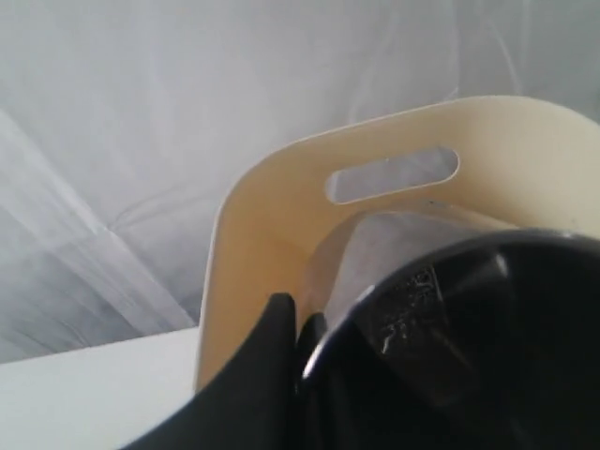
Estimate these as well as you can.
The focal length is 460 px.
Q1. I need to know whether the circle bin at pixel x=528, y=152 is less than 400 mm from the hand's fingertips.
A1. Yes

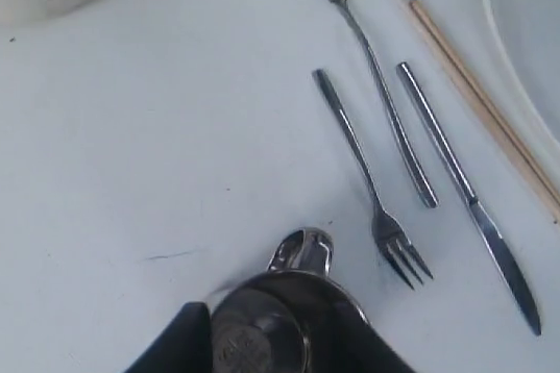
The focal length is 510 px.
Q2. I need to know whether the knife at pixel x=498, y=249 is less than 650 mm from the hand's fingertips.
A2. Yes

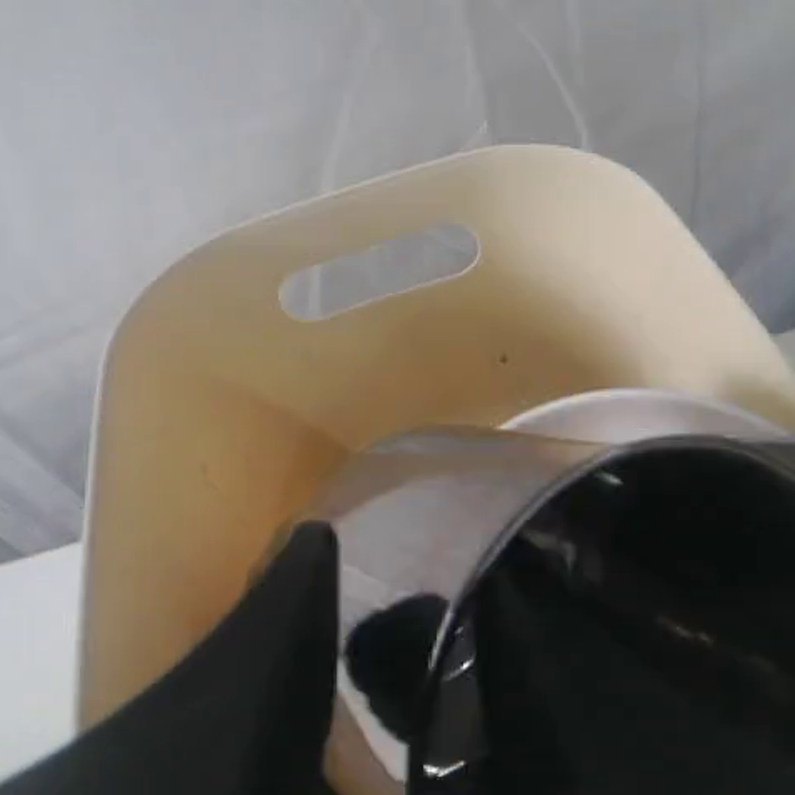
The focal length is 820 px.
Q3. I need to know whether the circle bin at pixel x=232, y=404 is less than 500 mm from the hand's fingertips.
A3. Yes

